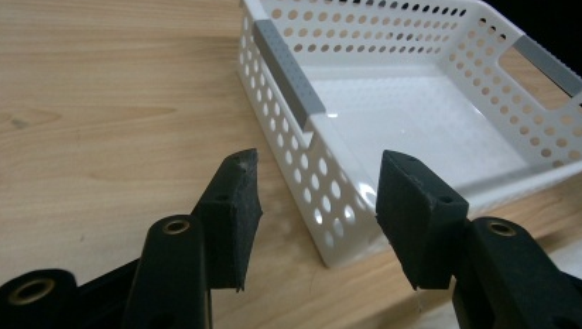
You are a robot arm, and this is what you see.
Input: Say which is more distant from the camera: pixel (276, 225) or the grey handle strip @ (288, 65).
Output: pixel (276, 225)
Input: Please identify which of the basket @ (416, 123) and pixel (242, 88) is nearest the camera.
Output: pixel (242, 88)
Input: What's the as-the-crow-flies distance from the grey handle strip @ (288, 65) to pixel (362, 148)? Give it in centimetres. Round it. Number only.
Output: 12
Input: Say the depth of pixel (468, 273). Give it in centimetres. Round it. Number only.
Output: 7
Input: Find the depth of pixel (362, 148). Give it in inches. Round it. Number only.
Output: 10
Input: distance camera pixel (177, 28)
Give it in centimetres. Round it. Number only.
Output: 29
